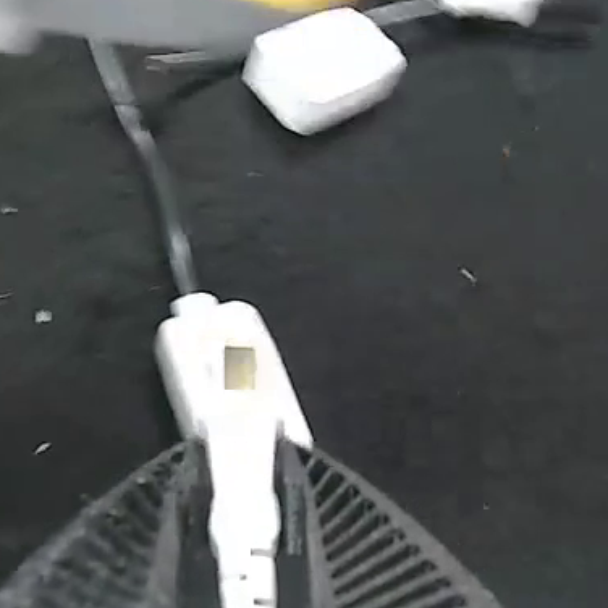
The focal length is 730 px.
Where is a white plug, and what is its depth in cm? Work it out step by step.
Location: (325, 65)
Edges: (299, 20), (348, 117)
Span in the image = sqrt((348 - 299)^2 + (117 - 20)^2) = 109 px
Actual span: about 3.6 cm
Depth = focal length * actual span / span in the image = 730 * 3.6 / 109 = 24.1 cm
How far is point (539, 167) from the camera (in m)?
0.276
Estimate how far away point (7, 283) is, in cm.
20.7
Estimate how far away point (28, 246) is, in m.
0.211
